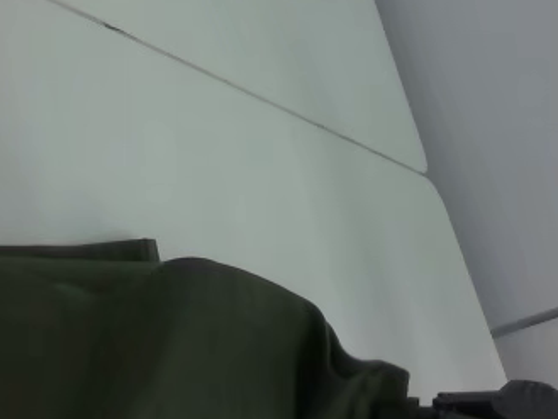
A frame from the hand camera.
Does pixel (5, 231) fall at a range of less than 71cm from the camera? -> Yes
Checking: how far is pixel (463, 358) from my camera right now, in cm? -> Looks like 82.0cm.
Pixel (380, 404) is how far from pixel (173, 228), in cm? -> It's about 13.2cm.
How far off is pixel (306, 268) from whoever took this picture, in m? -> Depth: 0.638m.
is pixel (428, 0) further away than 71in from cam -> No
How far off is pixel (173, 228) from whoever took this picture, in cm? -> 51.8cm or so.
